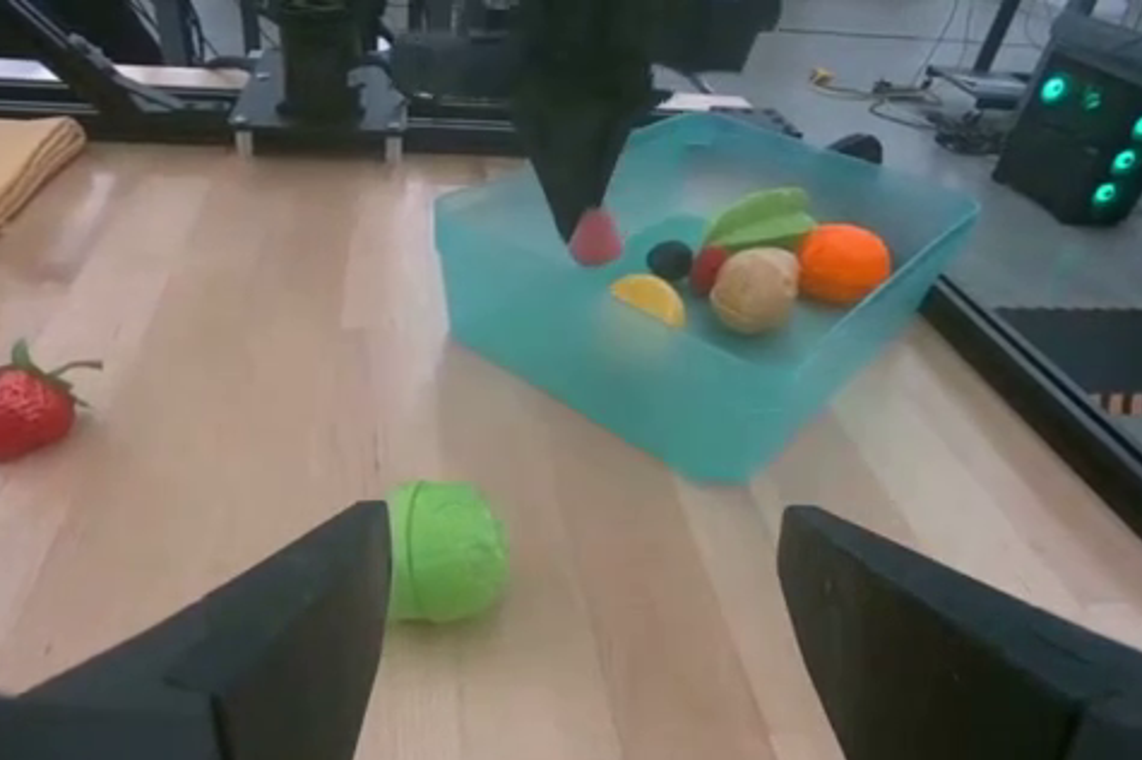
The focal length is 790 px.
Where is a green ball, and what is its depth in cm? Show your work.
Position in the image: (448, 532)
Edges: (446, 483), (449, 621)
Span in the image = sqrt((449 - 446)^2 + (621 - 483)^2) = 138 px
Physical span: about 4.5 cm
Depth = focal length * physical span / span in the image = 790 * 4.5 / 138 = 25.8 cm
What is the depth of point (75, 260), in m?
0.429
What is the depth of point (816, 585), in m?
0.095
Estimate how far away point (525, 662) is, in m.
0.258
